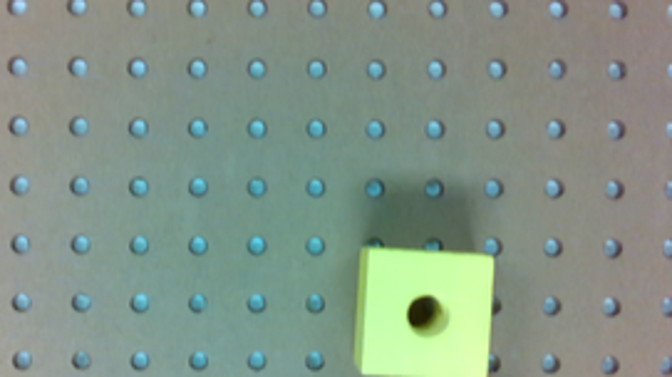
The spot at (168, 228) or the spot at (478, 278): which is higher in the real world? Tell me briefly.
It's the spot at (478, 278).
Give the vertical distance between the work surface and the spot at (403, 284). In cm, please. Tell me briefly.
Its height is 3.2 centimetres.
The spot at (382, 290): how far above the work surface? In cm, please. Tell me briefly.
Its height is 3.2 centimetres.
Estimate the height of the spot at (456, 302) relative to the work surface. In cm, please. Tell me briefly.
It's 3.2 centimetres up.
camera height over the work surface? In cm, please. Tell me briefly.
The camera is at 32.9 centimetres.
